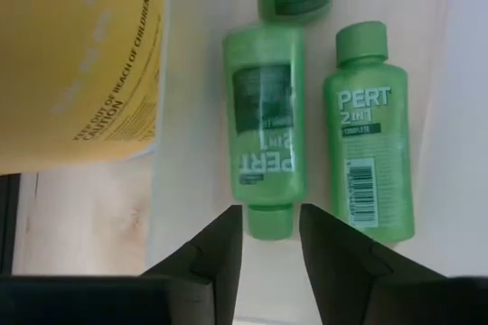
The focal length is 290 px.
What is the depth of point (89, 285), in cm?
3.4
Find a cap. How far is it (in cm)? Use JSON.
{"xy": [361, 39], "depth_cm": 12.2}
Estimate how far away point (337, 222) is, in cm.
8.8
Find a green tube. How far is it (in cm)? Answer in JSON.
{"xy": [262, 48], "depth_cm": 11.9}
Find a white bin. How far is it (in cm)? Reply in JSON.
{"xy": [461, 41], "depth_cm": 14.3}
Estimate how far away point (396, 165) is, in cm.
12.0
